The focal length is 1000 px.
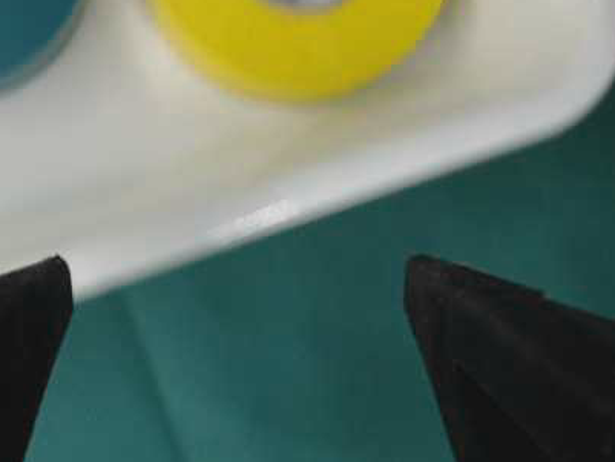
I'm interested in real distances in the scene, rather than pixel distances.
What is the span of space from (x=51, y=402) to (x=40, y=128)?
0.220 feet

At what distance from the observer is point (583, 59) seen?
233mm

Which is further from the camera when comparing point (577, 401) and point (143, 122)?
point (143, 122)

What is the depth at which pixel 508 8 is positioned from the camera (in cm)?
25.5

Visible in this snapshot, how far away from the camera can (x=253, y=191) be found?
21.3 cm

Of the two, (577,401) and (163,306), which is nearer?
(577,401)

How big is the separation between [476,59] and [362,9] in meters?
0.038

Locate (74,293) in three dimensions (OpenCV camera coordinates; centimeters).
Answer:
(-4.8, 1.3, 20.3)

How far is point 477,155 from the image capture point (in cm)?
22.4

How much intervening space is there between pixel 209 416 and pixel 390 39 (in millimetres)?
102

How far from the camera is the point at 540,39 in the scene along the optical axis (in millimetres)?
246

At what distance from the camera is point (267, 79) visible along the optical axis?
23.4 cm

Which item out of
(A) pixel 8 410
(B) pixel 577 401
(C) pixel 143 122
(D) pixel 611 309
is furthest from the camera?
(D) pixel 611 309

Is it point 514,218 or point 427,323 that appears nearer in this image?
point 427,323

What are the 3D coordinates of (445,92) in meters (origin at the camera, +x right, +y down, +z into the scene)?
(0.035, -0.035, 0.258)

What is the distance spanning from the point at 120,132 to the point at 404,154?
7.2cm

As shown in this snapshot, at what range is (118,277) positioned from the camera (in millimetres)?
204

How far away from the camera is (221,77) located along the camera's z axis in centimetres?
24.0

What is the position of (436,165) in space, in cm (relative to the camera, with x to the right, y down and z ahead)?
(2.8, -1.4, 22.0)

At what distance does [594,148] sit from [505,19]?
4.6 centimetres

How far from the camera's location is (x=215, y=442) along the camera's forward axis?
245 millimetres

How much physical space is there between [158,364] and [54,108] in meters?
0.068

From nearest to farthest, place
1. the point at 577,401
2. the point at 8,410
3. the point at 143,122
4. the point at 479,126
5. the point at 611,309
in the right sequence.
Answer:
the point at 577,401 → the point at 8,410 → the point at 479,126 → the point at 143,122 → the point at 611,309
